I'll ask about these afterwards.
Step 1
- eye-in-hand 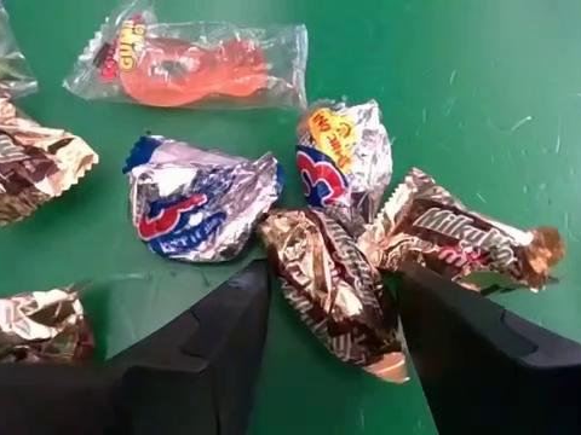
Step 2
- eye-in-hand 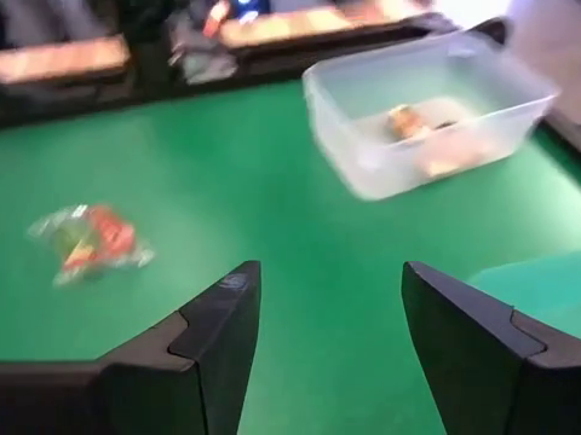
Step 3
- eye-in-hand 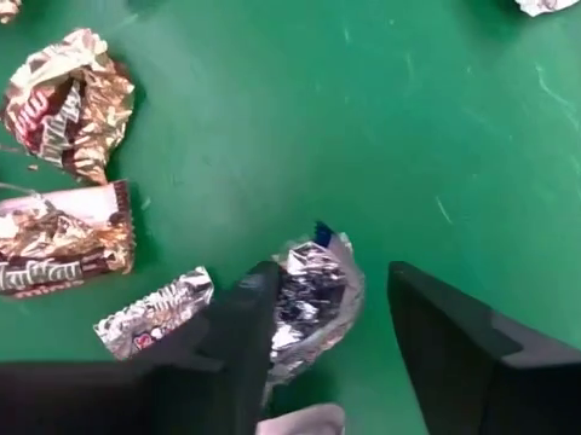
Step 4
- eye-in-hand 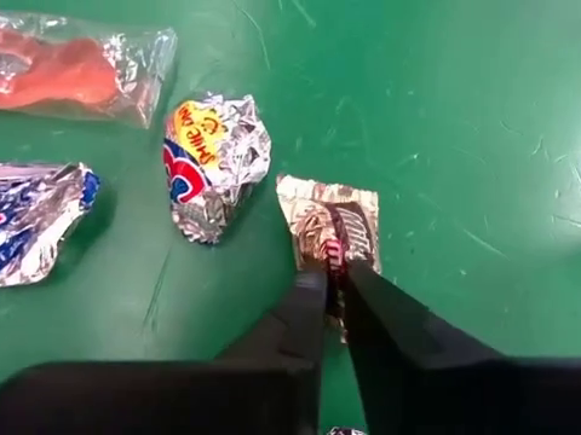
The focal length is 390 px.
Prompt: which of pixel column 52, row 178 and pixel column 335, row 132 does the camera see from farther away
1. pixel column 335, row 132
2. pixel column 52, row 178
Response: 1.

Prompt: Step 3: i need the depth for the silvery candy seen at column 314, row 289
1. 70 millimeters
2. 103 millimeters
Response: 2.

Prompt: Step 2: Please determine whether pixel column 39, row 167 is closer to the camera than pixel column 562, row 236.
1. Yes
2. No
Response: 2.

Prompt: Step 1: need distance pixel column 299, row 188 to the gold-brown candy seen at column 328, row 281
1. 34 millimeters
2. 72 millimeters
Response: 1.

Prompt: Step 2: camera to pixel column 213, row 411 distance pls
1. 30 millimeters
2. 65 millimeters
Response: 2.

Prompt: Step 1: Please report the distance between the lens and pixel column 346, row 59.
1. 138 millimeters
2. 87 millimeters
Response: 1.

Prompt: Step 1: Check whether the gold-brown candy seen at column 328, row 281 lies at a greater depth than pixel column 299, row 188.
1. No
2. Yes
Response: 1.

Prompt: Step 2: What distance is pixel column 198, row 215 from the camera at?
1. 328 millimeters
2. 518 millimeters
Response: 1.

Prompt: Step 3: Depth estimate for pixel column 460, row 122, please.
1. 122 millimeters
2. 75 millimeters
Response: 1.

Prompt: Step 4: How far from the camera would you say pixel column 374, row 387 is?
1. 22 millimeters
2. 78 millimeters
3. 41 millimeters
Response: 2.

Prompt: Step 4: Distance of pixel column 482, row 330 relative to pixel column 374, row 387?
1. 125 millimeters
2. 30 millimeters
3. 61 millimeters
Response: 3.

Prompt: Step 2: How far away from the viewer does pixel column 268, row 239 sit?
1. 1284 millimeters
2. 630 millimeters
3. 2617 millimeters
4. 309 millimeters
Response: 4.

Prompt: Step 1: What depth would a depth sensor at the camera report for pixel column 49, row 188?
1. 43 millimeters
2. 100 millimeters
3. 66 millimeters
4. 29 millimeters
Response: 2.

